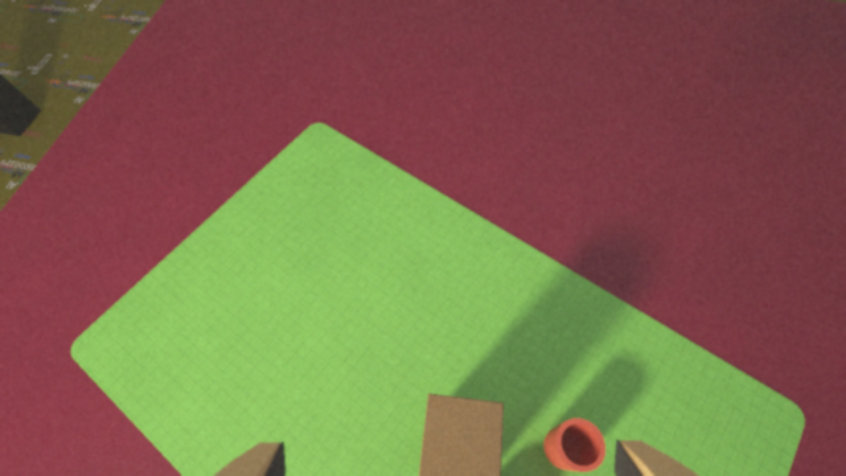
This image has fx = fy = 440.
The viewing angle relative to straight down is 28°.
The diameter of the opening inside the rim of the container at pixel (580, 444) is 3 centimeters.
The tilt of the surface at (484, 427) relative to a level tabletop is 0°.
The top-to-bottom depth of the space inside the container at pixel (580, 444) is 5 centimeters.
